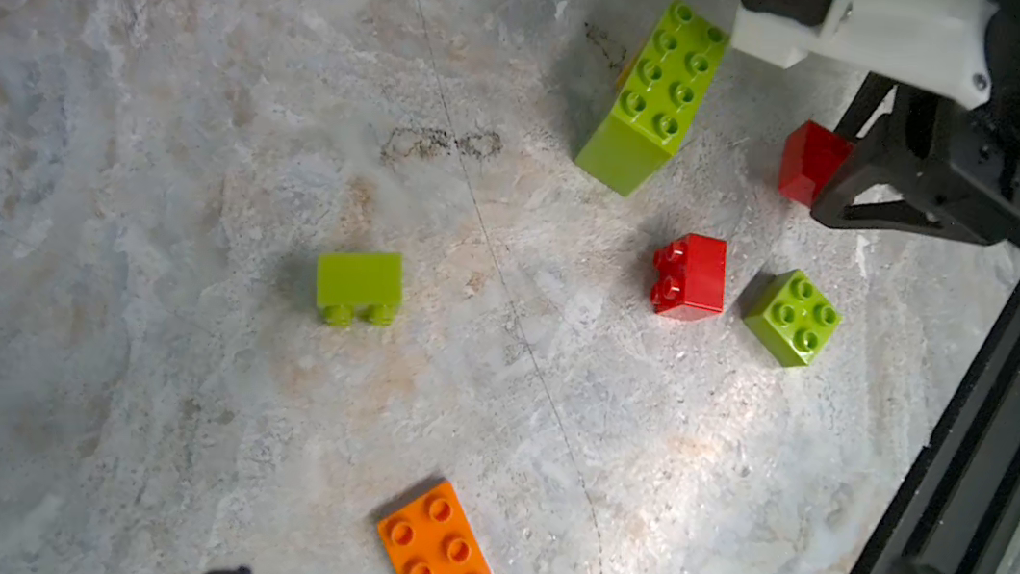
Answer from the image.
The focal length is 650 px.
Horizontal move in the image needed to bring the orange brick at 426,535 to the small lime brick at 792,319: right.
For the orange brick at 426,535 to get to the small red studded plastic brick at 689,267, it must be dragged across the image to the right.
Looking at the image, the orange brick at 426,535 is positioned relative to the small lime brick at 792,319 in this vertical direction: down.
Looking at the image, the orange brick at 426,535 is positioned relative to the small red studded plastic brick at 689,267 in this vertical direction: down.
